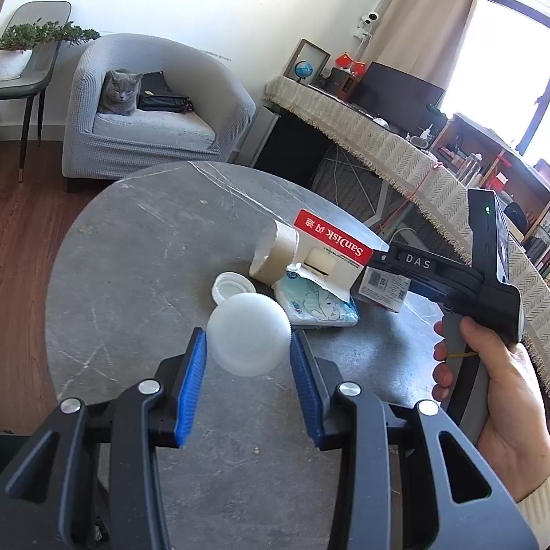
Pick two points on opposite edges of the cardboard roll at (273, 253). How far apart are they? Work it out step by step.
True size ≈ 4.7 cm
Opposite edges: (260, 281), (287, 225)
Size in the image = sqrt((287 - 260)^2 + (281 - 225)^2) = 62 px
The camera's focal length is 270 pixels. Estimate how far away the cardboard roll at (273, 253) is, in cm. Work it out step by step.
Depth = focal length * true size / size in the image = 270 * 4.7 / 62 = 20.5 cm
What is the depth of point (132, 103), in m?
0.764
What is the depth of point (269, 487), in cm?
10.9
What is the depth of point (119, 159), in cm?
86.7
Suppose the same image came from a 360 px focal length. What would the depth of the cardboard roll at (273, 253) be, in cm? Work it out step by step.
Depth = focal length * true size / size in the image = 360 * 4.7 / 62 = 27.3 cm
